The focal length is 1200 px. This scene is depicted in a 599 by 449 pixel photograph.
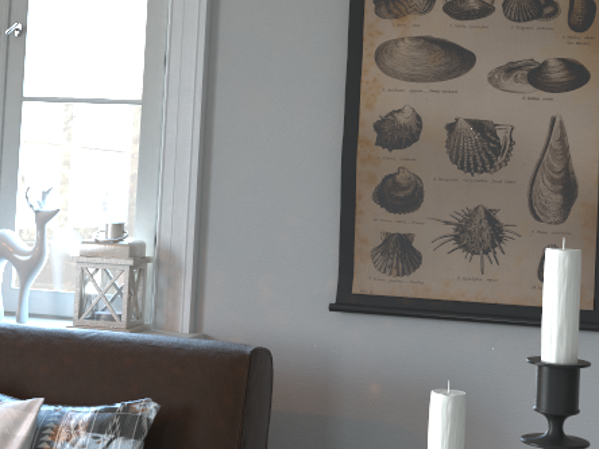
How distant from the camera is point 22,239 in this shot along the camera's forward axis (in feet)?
12.5

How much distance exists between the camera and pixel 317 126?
3465 millimetres

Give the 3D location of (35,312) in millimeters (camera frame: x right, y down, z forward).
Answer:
(-821, 271, 3788)

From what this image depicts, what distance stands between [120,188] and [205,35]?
1.81ft

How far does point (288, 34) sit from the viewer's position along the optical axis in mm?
3488

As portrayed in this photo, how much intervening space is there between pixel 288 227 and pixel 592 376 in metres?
0.95

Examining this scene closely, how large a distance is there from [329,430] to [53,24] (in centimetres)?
152

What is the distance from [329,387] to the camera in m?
3.46

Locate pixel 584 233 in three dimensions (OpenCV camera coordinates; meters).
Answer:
(0.77, 0.03, 3.20)

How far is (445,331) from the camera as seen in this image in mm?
3360

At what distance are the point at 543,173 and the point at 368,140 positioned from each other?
497 millimetres

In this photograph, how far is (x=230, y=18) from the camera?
354 cm

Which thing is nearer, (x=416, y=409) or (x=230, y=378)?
(x=230, y=378)

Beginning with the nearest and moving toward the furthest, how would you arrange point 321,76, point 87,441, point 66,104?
point 87,441 < point 321,76 < point 66,104

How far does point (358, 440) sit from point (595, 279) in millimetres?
815

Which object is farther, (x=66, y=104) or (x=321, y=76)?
(x=66, y=104)

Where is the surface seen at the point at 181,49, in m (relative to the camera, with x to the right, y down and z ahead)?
(-0.35, -0.53, 3.57)

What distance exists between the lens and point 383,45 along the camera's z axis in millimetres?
3357

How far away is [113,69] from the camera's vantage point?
3.71 meters

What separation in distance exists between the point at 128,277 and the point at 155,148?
1.42 feet

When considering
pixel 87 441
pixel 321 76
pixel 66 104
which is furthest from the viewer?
pixel 66 104

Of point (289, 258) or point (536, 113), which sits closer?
point (536, 113)

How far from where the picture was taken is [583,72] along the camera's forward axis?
3.20 m
